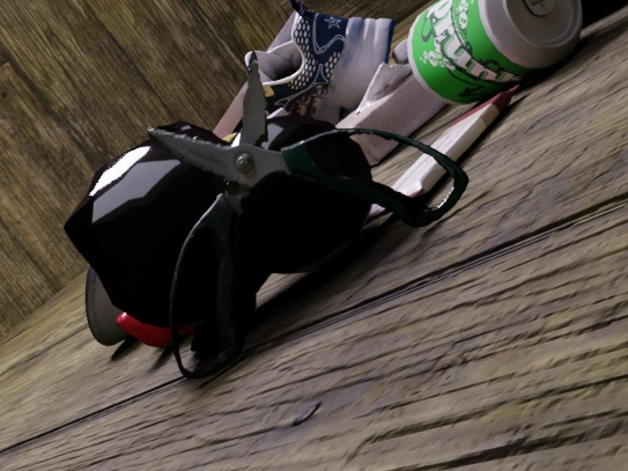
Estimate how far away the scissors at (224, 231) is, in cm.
62.5
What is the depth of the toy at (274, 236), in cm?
69.5
